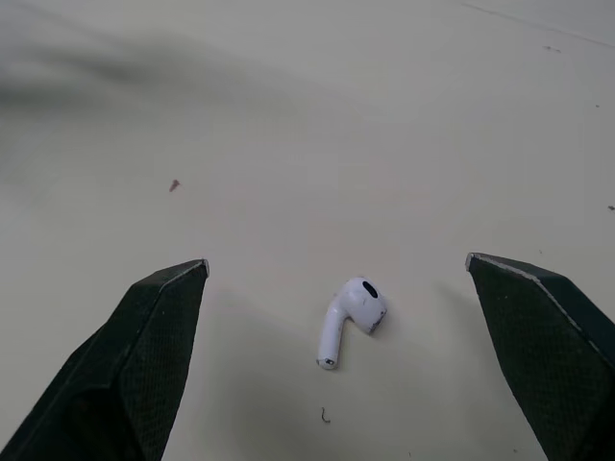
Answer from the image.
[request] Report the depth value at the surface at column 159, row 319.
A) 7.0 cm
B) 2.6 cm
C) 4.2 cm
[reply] A
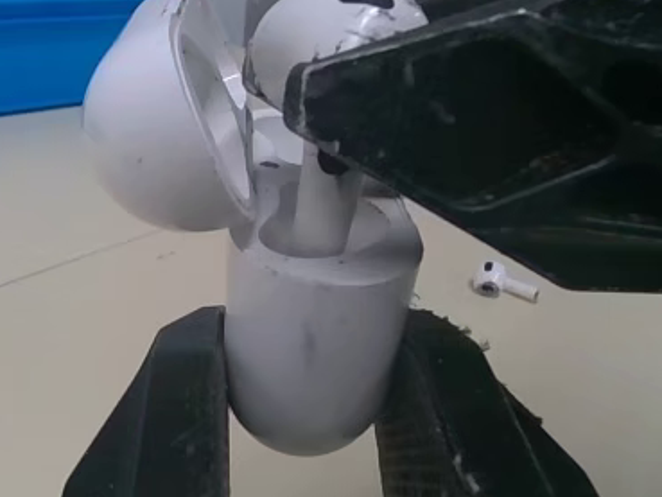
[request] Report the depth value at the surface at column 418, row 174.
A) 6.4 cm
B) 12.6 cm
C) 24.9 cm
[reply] A
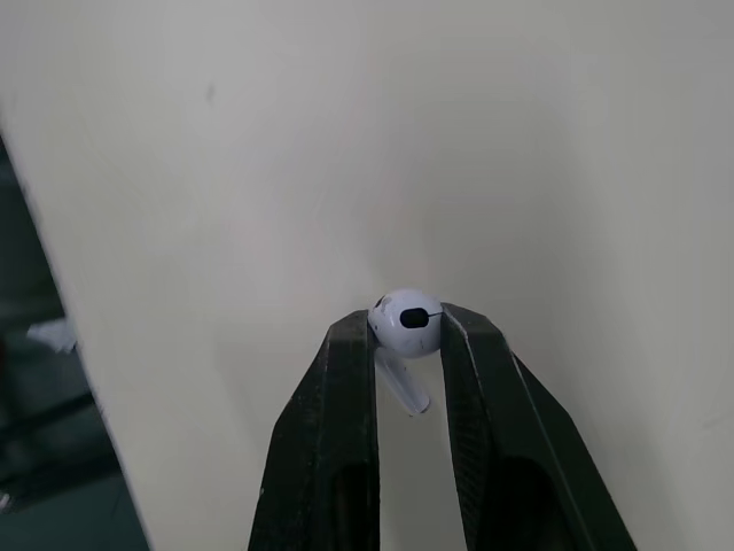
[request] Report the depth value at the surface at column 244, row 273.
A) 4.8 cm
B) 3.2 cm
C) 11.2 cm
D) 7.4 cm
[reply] C
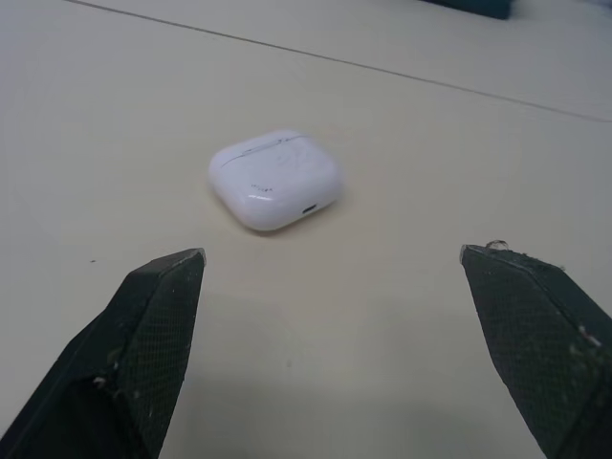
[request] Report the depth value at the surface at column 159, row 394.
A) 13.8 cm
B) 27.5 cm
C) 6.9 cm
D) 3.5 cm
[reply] C
